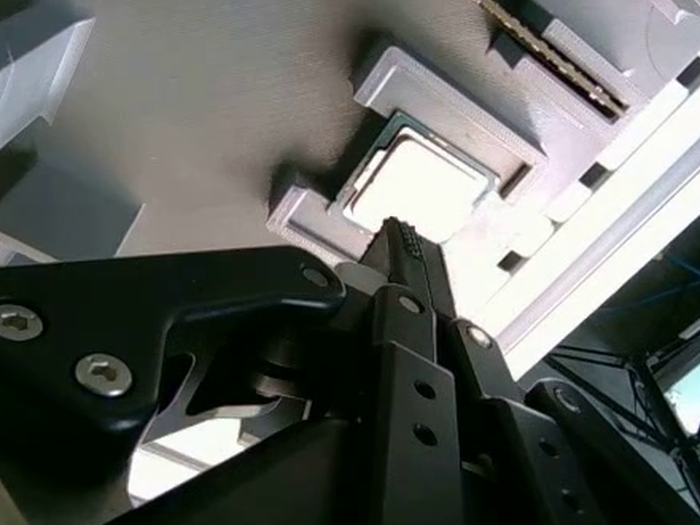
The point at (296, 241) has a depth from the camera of 19.5 cm.
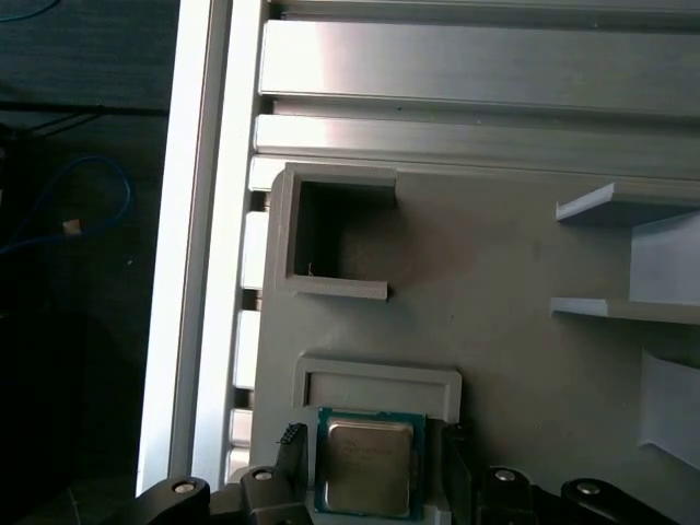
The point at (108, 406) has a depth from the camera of 105.7 cm.
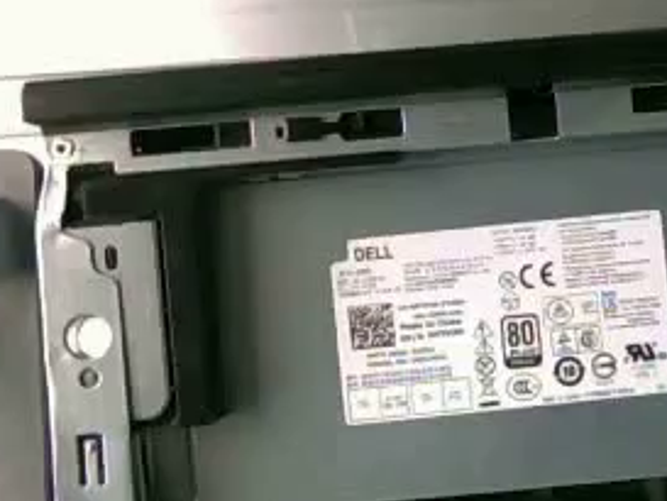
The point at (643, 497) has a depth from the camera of 35.2 cm.
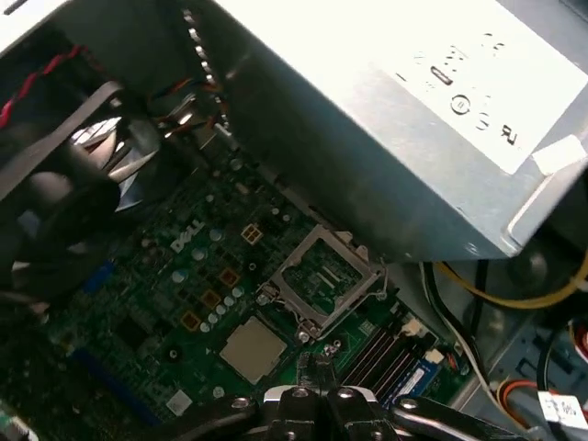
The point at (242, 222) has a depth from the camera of 24.5 cm.
